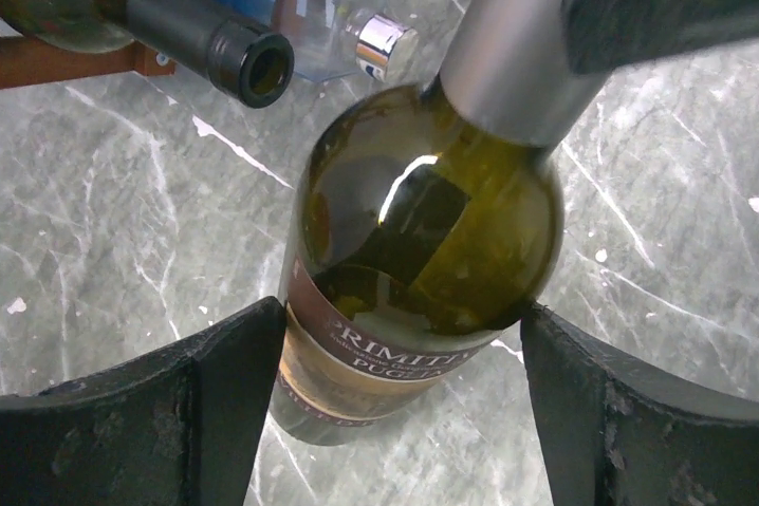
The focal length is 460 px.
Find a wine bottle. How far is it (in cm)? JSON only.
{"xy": [426, 238], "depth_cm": 9.9}
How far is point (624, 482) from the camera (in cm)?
7.4
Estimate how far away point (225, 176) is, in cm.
32.6
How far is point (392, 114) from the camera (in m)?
0.102
